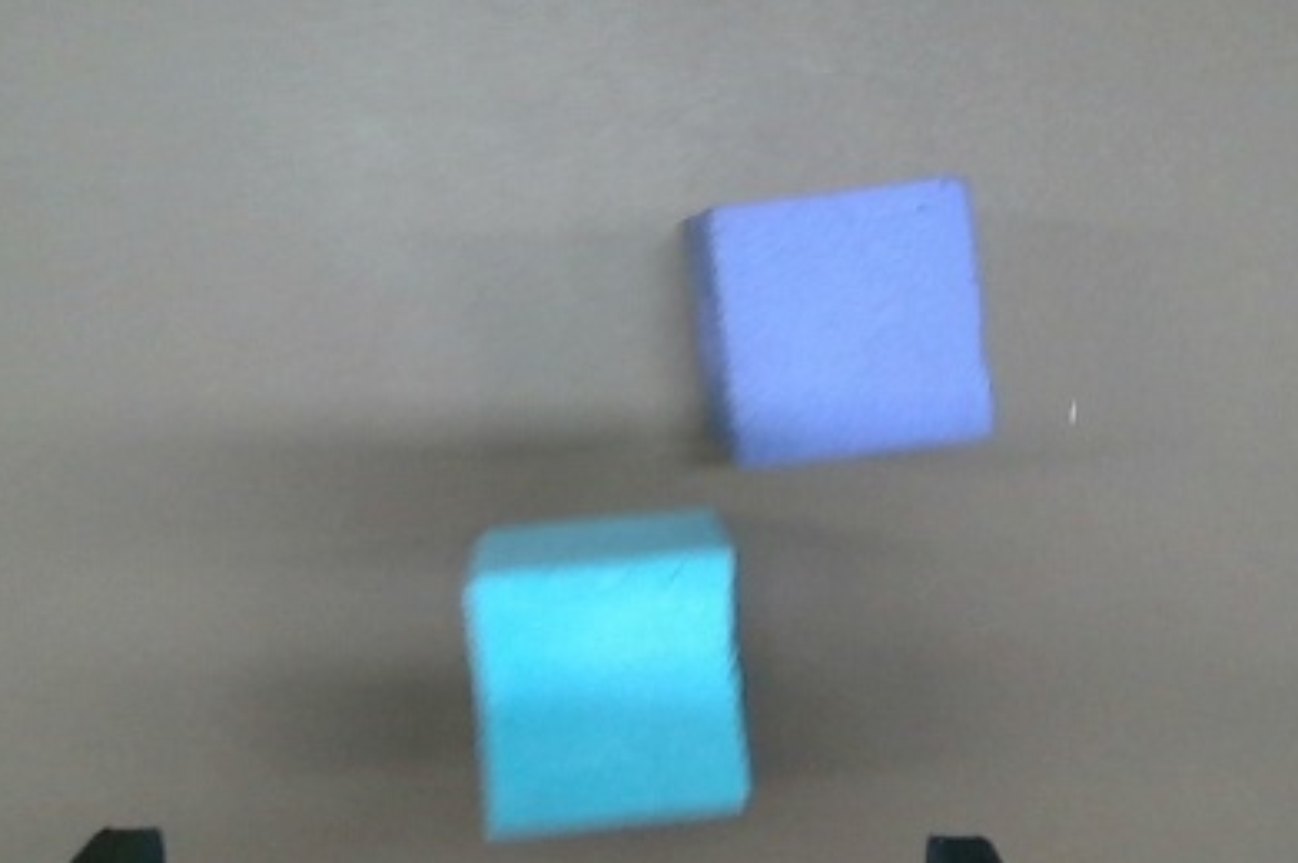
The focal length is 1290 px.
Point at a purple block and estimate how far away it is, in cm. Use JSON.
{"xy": [841, 320], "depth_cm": 28.6}
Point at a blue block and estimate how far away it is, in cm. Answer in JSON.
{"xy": [605, 675], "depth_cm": 29.0}
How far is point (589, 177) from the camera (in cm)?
34.1
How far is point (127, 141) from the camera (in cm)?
33.4
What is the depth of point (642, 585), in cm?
28.9
